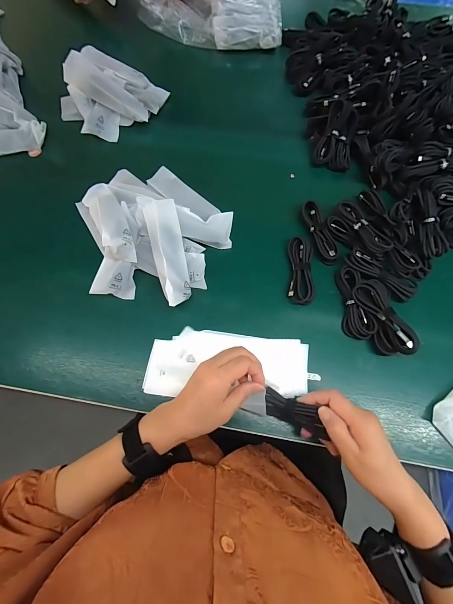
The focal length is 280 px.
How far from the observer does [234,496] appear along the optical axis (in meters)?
0.252

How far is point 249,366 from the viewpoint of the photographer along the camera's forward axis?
12.75 inches

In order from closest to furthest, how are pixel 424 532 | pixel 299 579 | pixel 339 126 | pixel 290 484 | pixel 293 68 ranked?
pixel 299 579 → pixel 424 532 → pixel 290 484 → pixel 339 126 → pixel 293 68

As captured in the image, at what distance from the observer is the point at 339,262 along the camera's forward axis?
449 millimetres

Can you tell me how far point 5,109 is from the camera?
20.00 inches

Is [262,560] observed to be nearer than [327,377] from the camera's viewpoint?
Yes

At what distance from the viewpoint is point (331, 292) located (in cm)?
43.9

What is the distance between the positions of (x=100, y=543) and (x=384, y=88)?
771 millimetres

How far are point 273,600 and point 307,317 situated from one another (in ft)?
1.001

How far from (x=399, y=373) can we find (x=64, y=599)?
42.3 centimetres

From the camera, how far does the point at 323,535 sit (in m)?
0.241

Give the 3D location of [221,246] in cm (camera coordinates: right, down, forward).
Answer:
(-0.9, -9.0, 45.6)

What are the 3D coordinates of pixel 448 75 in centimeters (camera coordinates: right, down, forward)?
(42.1, -43.1, 53.2)

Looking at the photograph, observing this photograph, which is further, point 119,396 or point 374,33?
point 374,33

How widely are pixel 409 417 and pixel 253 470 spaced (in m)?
0.222

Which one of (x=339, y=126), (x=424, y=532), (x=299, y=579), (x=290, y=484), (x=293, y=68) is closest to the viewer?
(x=299, y=579)

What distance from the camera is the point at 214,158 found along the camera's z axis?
78.7 cm

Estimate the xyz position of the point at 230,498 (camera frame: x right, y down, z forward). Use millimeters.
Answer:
(3, 174, 248)

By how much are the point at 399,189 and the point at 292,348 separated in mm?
339

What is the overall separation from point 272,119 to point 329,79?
7.49 inches

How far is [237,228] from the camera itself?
0.865 m

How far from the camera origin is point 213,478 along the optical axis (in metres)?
0.269

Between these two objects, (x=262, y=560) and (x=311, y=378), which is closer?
(x=262, y=560)
